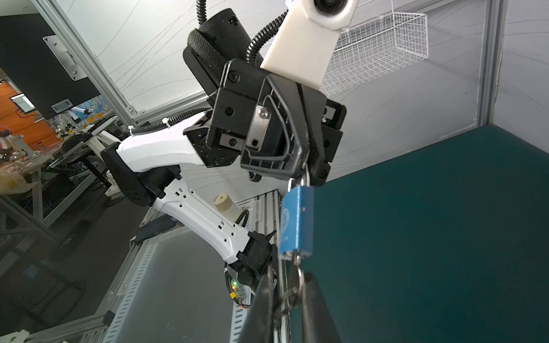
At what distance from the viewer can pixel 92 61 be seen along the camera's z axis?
60.5cm

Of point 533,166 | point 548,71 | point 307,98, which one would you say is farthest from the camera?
point 533,166

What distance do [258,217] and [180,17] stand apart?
57.1 cm

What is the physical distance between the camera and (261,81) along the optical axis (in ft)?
0.519

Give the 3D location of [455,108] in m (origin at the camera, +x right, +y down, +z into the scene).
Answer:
(0.575, -0.188, 0.694)

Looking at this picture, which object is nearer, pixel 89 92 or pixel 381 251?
pixel 381 251

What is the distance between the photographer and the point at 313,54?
0.532 feet

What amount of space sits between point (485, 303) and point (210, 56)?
56.9 cm

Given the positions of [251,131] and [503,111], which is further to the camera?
[503,111]

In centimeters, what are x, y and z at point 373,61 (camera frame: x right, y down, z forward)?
(27.0, -28.0, 59.9)

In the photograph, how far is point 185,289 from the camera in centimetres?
68.1

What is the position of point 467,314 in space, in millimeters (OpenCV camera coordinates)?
(337, 234, 404)

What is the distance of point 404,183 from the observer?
661 millimetres

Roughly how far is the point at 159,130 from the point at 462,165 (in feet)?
2.461

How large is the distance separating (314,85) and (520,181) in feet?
2.206

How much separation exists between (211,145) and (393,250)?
514 mm

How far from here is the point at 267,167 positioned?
0.456ft

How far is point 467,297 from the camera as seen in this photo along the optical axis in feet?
1.378

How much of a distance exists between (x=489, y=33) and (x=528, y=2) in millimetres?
98

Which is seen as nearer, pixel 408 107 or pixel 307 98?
pixel 307 98

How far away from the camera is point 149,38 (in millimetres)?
586

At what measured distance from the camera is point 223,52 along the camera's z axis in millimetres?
220

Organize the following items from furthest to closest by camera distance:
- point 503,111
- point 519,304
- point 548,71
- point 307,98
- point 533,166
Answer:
point 503,111
point 533,166
point 548,71
point 519,304
point 307,98
